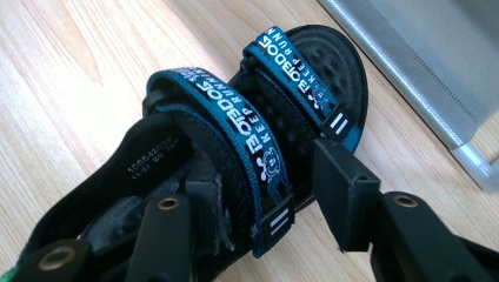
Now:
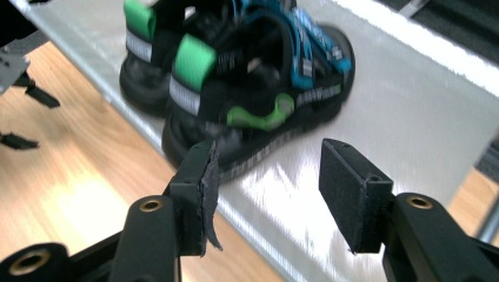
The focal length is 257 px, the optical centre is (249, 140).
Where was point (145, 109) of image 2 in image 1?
out of view
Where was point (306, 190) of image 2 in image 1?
out of view
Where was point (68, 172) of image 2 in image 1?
out of view
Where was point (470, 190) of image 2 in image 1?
out of view
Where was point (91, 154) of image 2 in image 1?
out of view
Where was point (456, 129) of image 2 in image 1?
out of view
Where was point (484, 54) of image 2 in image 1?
out of view
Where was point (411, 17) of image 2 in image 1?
out of view
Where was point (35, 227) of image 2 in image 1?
out of view
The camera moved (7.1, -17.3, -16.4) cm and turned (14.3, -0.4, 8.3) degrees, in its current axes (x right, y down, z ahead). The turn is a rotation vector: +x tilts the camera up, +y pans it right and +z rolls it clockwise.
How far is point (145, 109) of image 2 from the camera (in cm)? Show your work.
In image 1: out of view, so can't triangulate
Depth by eye ≈ 21.2 cm
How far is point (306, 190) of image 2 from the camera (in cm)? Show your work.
In image 1: out of view, so can't triangulate
Depth by eye ≈ 19.8 cm
